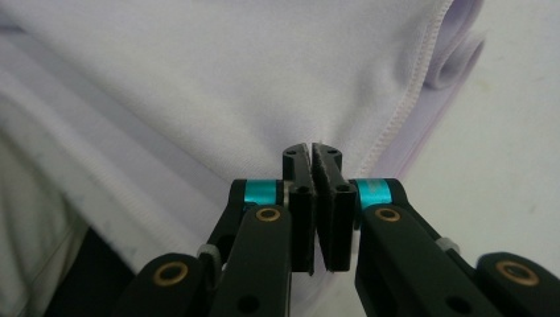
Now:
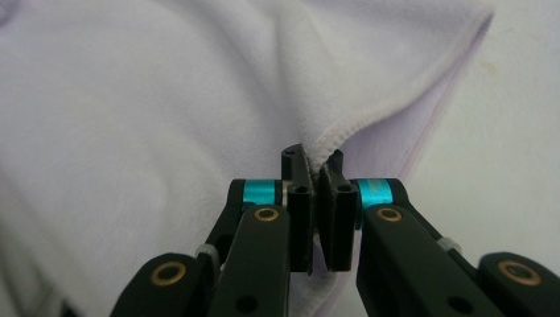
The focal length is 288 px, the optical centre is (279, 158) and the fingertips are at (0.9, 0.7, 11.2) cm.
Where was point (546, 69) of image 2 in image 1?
[527, 91]
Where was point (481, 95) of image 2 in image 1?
[476, 106]
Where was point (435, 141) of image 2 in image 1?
[436, 138]
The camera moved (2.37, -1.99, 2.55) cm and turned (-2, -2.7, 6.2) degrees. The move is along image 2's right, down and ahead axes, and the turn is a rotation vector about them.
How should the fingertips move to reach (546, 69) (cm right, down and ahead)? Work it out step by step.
Match in image 1: (527, 91)
Lens distortion: small
With the camera's turn undone = (527, 91) rotated by (2, 2.7, -6.2) degrees = (545, 48)
Disparity in y = 48 − 69 = -21 px
Pixels from centre = 48 − 158 = -110 px
Depth = (focal length × move down − pixels from centre × move ahead) / disparity = (288 × (-1.99) − (-110) × 2.55) / (-21) = (-573.12 − (-280.5)) / (-21) = -292.62 / (-21) = 13.9 cm
Right of the camera = (x − centre x) × depth / focal length = (546 − 279) × 13.9 / 288 = 12.9 cm
Down from the camera = (y − centre y) × depth / focal length = (69 − 158) × 13.9 / 288 = -4.3 cm
Offset = (right, down, depth) − fingertips = (12.9, -4.3, 13.9) − (0.9, 0.7, 11.2) = (12.0, -5.0, 2.7) cm
Is that point where the fingertips would close? no
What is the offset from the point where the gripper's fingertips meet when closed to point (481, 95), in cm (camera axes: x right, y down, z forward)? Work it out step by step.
Match in image 1: (476, 106)
Lens distortion: small
With the camera's turn undone = (476, 106) rotated by (2, 2.7, -6.2) degrees = (491, 71)
Disparity in y = 71 − 95 = -24 px
Pixels from centre = 71 − 158 = -87 px
Depth = (focal length × move down − pixels from centre × move ahead) / disparity = (288 × (-1.99) − (-87) × 2.55) / (-24) = (-573.12 − (-221.85)) / (-24) = -351.27 / (-24) = 14.6 cm
Right of the camera = (x − centre x) × depth / focal length = (481 − 279) × 14.6 / 288 = 10.2 cm
Down from the camera = (y − centre y) × depth / focal length = (95 − 158) × 14.6 / 288 = -3.2 cm
Offset = (right, down, depth) − fingertips = (10.2, -3.2, 14.6) − (0.9, 0.7, 11.2) = (9.3, -3.9, 3.4) cm
Is that point where the fingertips would close? no
